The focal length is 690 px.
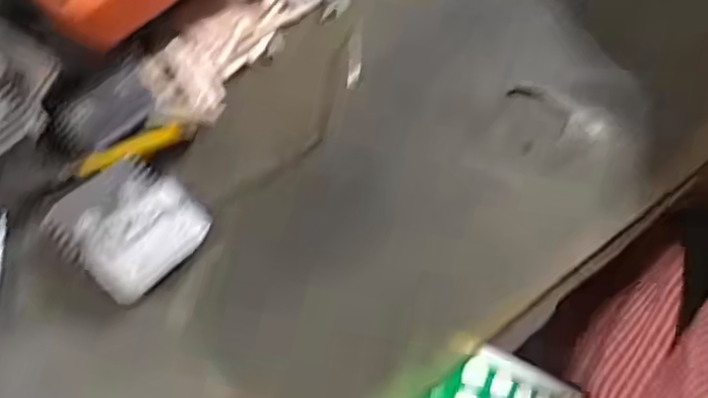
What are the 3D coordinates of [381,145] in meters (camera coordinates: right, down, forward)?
(0.013, -0.026, 0.337)

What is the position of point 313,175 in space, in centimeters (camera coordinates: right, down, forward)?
(-1.9, -1.2, 32.7)

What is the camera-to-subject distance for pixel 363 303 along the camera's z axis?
306 millimetres

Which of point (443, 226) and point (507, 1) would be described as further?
point (507, 1)

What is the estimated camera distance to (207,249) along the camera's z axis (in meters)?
0.312

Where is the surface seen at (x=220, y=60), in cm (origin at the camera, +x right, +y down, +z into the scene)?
(-6.9, -7.2, 34.8)

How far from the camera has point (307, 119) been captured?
340 millimetres

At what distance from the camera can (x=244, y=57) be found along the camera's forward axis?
0.351m

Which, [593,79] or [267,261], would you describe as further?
[593,79]

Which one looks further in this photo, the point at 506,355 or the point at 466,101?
the point at 466,101

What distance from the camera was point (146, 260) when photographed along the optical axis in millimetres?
298

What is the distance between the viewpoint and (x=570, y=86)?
348 mm

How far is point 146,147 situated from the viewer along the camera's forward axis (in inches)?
12.70

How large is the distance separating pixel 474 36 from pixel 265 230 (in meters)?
0.150

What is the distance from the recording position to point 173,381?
0.295m

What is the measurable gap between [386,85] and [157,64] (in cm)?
11.9

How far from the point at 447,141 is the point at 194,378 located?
15.9 cm

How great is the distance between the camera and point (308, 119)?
0.340m

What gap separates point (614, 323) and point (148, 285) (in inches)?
9.97

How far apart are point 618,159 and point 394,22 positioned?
13.1 centimetres

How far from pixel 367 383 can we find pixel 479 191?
0.102 meters
